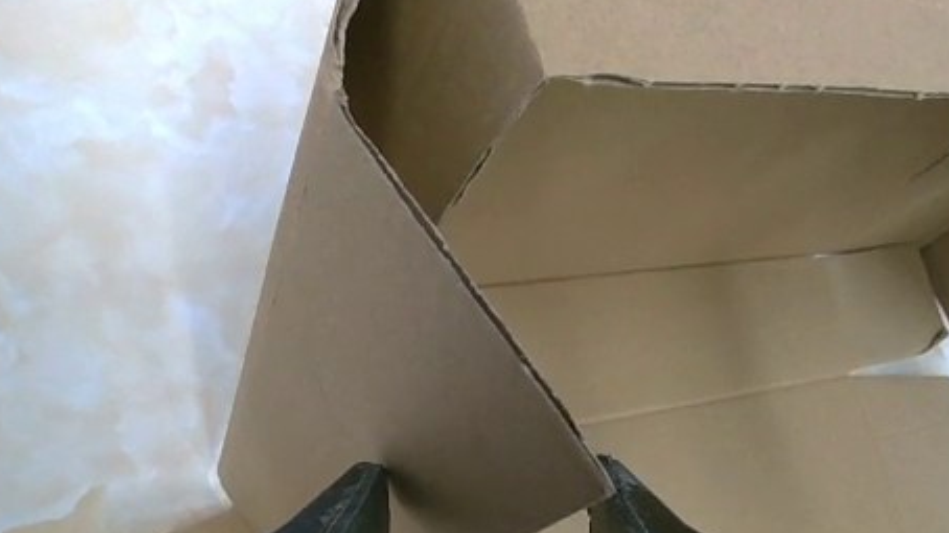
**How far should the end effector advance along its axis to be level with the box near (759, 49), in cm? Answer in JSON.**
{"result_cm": 3.9}

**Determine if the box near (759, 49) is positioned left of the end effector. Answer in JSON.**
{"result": false}

